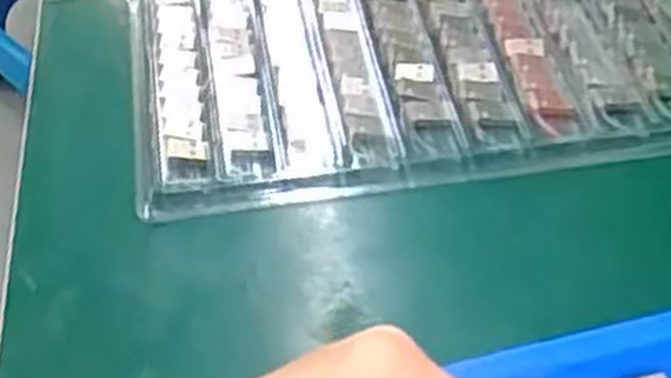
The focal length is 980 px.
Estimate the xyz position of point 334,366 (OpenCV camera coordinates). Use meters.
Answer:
(0.000, 0.046, 0.260)

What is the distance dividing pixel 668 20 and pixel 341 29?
158mm

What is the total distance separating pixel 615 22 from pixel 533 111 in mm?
75

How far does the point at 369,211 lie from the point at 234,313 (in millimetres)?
76

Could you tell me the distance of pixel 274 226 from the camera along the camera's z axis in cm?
42.7

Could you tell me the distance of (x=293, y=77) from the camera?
0.478 meters

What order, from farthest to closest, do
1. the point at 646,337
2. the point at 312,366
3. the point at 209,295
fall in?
the point at 209,295, the point at 646,337, the point at 312,366

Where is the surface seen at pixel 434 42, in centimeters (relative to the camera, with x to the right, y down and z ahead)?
(4.8, -7.3, 48.9)

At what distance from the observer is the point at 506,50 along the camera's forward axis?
48.6 cm

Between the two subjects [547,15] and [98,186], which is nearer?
[98,186]

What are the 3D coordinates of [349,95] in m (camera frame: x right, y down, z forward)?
(0.007, -0.044, 0.466)

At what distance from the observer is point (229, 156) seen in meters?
0.446

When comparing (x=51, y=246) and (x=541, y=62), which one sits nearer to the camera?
(x=51, y=246)

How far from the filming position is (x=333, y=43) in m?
0.494

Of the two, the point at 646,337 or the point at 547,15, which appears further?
the point at 547,15

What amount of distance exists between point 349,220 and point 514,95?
10.0 cm

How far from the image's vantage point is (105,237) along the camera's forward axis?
0.420 metres

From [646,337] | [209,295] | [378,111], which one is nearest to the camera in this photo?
[646,337]

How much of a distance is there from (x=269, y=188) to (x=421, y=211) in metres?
0.067

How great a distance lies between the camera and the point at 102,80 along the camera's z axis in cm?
47.8

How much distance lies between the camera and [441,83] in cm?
47.1

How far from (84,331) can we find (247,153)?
0.359 ft

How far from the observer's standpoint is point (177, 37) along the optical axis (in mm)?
501
